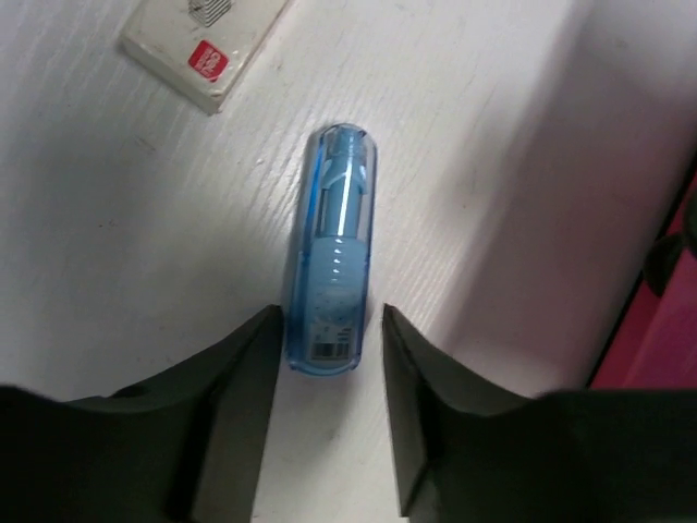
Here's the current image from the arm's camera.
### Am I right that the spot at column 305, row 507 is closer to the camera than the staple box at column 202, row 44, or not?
Nope

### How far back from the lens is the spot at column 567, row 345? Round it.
0.20 m

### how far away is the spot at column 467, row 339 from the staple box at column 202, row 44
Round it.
0.14 m

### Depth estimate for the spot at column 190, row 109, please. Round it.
0.13 m

